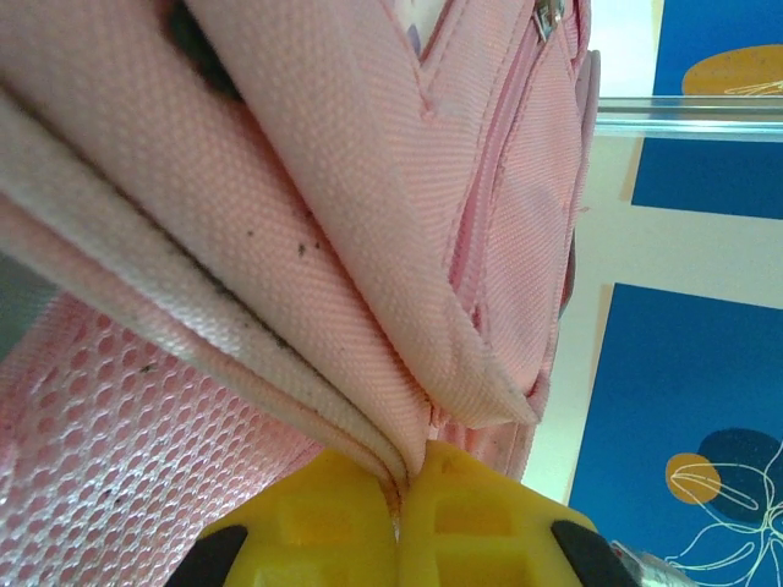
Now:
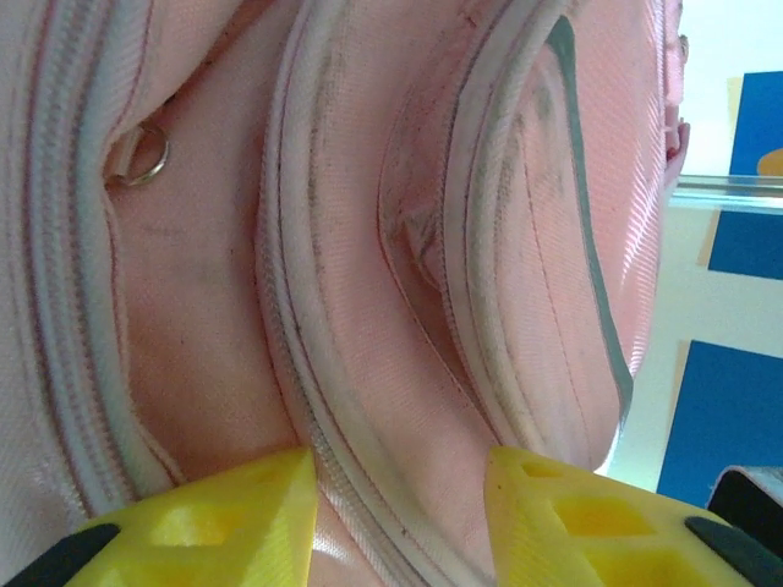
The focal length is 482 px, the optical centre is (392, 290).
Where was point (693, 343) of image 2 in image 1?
[615, 285]
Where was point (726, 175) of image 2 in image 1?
[649, 96]
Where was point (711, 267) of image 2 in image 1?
[633, 201]
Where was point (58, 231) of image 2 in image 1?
out of view
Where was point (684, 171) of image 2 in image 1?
[605, 94]
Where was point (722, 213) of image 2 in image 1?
[645, 140]
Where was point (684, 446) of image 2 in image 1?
[608, 398]
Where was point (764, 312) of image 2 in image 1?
[688, 248]
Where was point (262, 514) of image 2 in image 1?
on the gripper
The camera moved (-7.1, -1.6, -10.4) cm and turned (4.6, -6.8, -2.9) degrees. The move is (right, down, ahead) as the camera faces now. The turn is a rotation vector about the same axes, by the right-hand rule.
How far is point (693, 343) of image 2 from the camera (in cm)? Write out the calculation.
In image 1: (615, 285)
Lens distortion: small
Corrected for the turn = (615, 285) rotated by (-4.6, 6.8, 2.9) degrees = (689, 338)
Parallax in y = 338 - 343 = -5 px, too small to triangulate
Depth by eye ≈ 72.2 cm
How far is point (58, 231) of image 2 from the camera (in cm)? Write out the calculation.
In image 1: out of view, so can't triangulate
Depth by eye ≈ 6.6 cm
